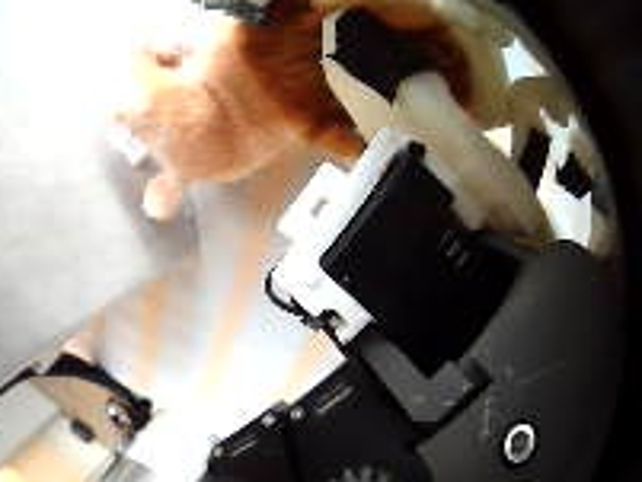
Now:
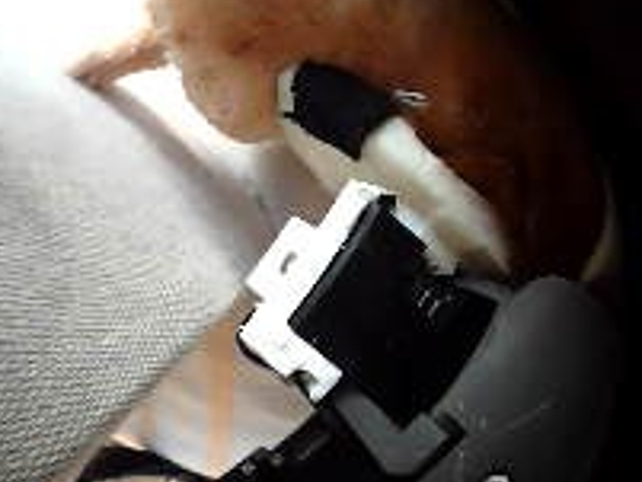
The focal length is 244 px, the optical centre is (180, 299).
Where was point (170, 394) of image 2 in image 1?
[120, 324]
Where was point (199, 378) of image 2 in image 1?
[141, 316]
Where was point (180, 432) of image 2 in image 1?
[122, 355]
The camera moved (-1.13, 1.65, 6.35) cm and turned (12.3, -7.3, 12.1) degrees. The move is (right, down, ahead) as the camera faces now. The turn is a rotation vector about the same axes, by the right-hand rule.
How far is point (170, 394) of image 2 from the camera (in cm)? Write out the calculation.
Same point in image 1: (120, 324)
Lens distortion: small
Corrected for the turn = (120, 324) rotated by (-12.3, 7.3, -12.1) degrees = (162, 387)
Disparity in x = 162 - 170 = -8 px, too small to triangulate
Estimated depth ≈ 17.3 cm
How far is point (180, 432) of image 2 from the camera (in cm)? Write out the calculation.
Same point in image 1: (122, 355)
Lens distortion: too large to triangulate
Estimated depth ≈ 18.5 cm
